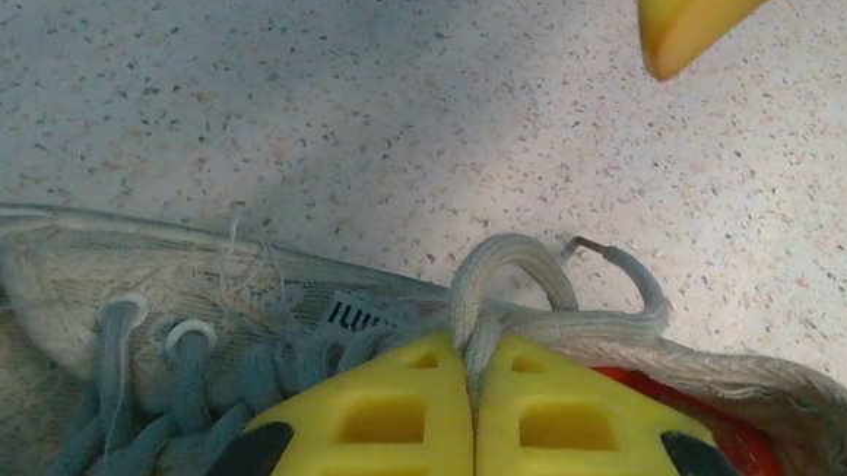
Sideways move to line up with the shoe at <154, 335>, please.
left by 6.3 cm

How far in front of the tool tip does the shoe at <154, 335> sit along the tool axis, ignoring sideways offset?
1.4 cm

